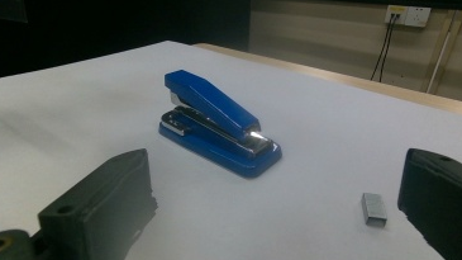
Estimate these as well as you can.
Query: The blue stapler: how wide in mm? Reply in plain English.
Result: I'd estimate 56 millimeters.
